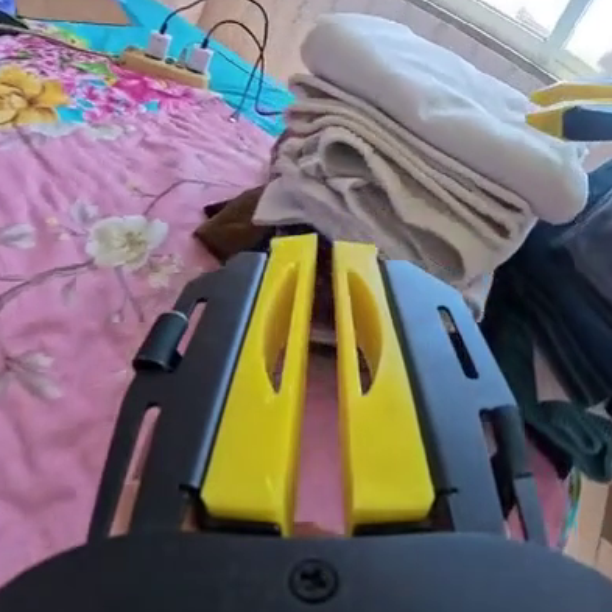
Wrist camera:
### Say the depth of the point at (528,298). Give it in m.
0.379 m

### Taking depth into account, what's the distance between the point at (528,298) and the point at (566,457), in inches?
6.4 in

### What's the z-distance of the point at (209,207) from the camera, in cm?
46.3 cm

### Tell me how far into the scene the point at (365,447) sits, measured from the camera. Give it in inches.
2.9 in

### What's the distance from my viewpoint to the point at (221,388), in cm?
8.1 cm

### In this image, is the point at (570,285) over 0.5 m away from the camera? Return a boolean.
false

